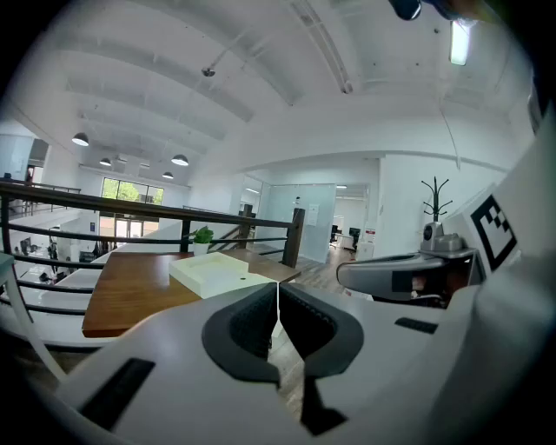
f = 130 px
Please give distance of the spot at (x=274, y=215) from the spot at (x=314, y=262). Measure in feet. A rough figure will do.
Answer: Estimated: 7 feet.
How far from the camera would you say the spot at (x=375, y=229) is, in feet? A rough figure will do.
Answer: 8 feet or so.
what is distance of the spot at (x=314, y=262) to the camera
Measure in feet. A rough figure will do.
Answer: I'd say 13 feet.
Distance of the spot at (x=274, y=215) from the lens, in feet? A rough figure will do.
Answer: Roughly 16 feet from the viewpoint.
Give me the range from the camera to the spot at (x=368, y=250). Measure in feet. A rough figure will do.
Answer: 8 feet from the camera.
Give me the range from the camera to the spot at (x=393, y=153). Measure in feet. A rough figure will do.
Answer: It's about 4 feet away.
